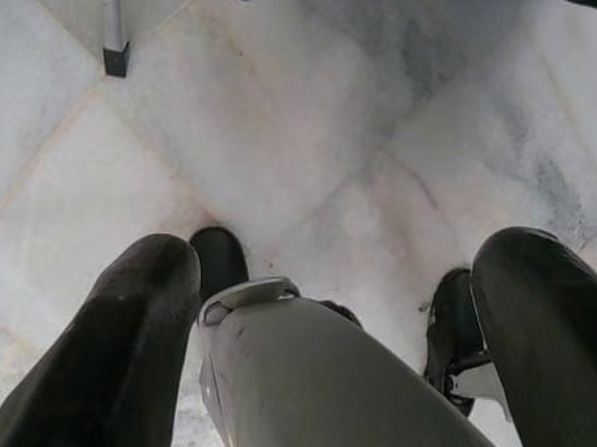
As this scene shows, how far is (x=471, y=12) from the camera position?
2.156ft

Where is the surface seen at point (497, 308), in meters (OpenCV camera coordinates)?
(0.036, 0.015, 0.095)

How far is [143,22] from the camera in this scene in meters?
0.596

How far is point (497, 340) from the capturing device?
9.6 cm

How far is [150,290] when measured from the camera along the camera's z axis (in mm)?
77

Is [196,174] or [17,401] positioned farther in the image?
[196,174]

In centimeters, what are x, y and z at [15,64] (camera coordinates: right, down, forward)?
(-30.5, -17.1, 57.9)

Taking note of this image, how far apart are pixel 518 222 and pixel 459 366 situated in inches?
8.13

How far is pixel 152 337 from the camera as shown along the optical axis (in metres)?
0.073

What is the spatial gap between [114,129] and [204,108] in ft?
0.333

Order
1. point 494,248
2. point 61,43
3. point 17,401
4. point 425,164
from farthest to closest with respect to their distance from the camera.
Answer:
point 425,164 → point 61,43 → point 494,248 → point 17,401

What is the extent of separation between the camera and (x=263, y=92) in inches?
24.51

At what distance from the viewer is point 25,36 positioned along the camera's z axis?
1.898 feet

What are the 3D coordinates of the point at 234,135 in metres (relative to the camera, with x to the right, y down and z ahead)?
(-0.074, -0.101, 0.620)

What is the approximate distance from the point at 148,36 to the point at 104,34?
0.047 m

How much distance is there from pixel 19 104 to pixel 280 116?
11.24 inches

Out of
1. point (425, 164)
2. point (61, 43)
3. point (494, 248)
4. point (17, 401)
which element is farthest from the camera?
point (425, 164)

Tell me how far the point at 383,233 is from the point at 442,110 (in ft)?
0.550

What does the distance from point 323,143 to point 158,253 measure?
0.559m

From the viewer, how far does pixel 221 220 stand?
625 mm

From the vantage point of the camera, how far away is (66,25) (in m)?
0.584

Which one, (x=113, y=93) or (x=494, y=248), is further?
(x=113, y=93)
